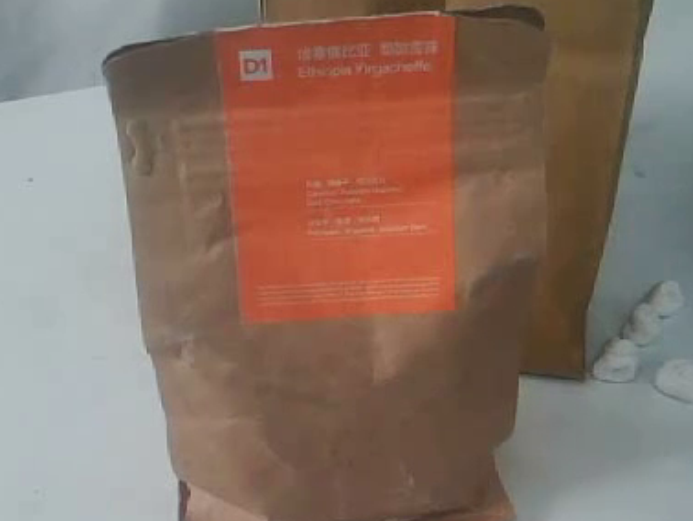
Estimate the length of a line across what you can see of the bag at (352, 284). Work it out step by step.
Actual size ≈ 12.4 cm
Edges: (142, 310), (540, 261)
Size in the image = √((540 - 142)² + (310 - 261)²) = 401 px
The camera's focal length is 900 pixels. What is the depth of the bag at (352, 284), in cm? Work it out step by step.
Distance from the camera = focal length × actual size / size in the image = 900 × 12.4 / 401 = 27.8 cm
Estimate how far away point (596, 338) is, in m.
0.438
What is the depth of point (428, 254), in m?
0.274
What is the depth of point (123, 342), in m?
0.432
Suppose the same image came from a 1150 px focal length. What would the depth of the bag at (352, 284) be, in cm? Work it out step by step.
Distance from the camera = focal length × actual size / size in the image = 1150 × 12.4 / 401 = 35.6 cm
